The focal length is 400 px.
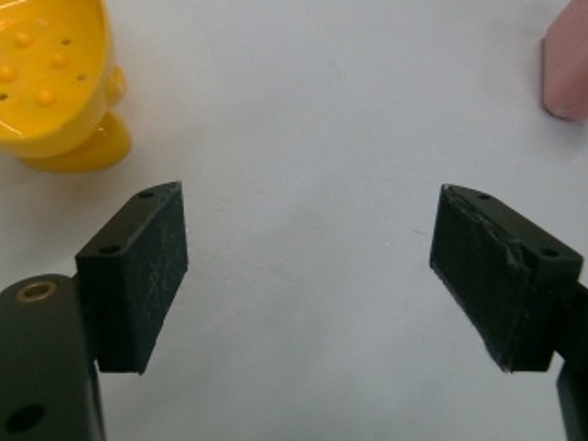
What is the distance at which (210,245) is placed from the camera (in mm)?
171

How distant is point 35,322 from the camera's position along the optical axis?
0.064m

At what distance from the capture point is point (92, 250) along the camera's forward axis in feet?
0.243

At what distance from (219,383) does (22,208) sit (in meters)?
0.110

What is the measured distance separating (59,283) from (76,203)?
110mm

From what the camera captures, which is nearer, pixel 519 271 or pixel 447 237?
pixel 519 271

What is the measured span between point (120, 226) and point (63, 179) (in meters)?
0.114

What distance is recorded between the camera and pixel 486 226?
0.087 metres

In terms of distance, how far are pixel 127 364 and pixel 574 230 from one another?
0.217 meters

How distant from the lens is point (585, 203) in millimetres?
214

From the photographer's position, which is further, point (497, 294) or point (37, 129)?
point (37, 129)

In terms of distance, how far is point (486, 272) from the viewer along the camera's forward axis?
3.40 inches

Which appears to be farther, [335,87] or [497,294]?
[335,87]

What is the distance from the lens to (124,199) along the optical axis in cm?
17.4

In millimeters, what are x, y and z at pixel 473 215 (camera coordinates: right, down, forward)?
(41, -1, 92)

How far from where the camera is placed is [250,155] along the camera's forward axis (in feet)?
0.636

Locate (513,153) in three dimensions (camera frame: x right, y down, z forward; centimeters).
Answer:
(12.1, -3.7, 22.1)

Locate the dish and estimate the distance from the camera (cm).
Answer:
[13,74], 16.5 cm
